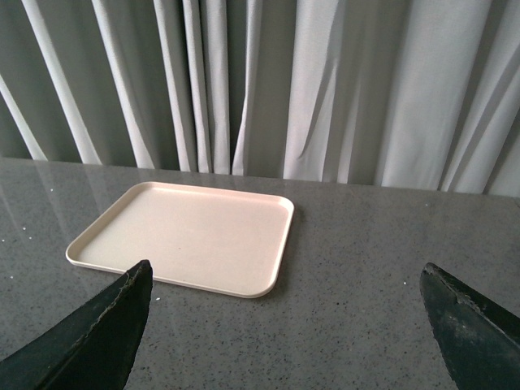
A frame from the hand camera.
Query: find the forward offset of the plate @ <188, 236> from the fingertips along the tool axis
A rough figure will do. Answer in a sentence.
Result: Along where the gripper points, the separation between its tips and the plate @ <188, 236> is 0.33 metres.
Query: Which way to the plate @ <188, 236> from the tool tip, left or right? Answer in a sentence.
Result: For alignment with the plate @ <188, 236>, the direction of travel is left.
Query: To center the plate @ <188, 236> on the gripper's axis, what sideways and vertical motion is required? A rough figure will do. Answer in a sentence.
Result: Aligning the claw with the plate @ <188, 236> in the gripper's own frame takes 0.12 metres to the left and 0.23 metres down.
